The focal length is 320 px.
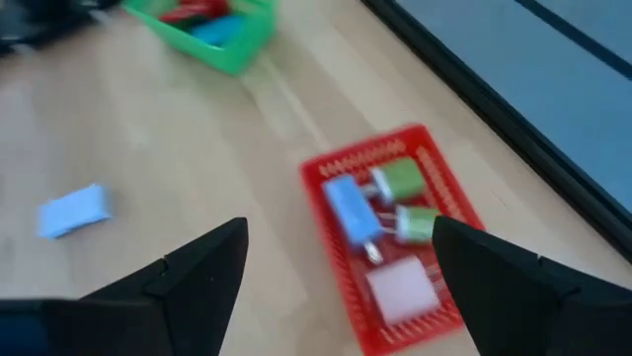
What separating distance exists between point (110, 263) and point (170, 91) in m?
0.20

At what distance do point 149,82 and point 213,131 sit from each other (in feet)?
0.39

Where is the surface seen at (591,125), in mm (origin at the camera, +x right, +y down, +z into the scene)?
(1041, -196, 1199)

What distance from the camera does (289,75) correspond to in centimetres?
38.0

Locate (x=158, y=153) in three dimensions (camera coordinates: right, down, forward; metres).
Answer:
(-0.173, -0.026, 0.352)

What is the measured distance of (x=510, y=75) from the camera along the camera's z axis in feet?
4.35

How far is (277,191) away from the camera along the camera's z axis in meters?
0.32

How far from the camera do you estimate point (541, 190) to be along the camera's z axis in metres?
0.30

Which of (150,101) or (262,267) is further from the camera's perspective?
(150,101)

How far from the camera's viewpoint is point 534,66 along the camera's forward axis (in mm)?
1337

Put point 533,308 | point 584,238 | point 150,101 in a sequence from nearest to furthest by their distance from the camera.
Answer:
point 533,308, point 584,238, point 150,101

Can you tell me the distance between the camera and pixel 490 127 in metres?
0.33

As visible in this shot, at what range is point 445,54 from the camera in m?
0.35

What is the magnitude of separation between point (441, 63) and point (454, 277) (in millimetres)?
317

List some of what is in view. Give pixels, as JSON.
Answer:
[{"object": "red mesh basket", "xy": [395, 237]}]

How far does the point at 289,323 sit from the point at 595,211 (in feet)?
0.92

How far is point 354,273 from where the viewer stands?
0.28m

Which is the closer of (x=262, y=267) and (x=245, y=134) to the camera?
(x=262, y=267)
